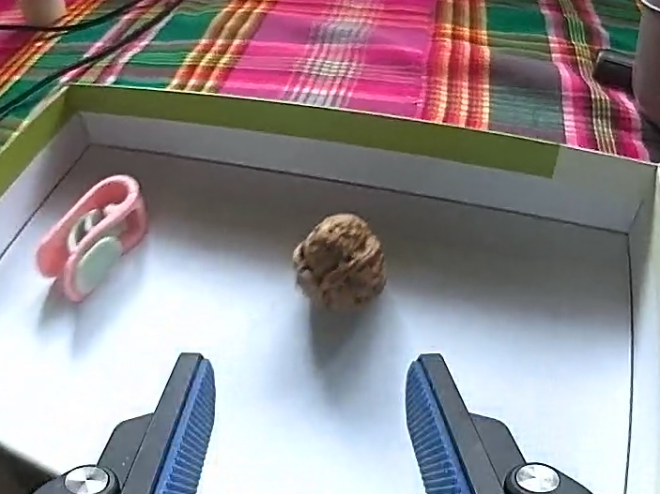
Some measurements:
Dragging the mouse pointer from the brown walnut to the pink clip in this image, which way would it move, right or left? left
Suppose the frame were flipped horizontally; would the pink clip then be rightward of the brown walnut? yes
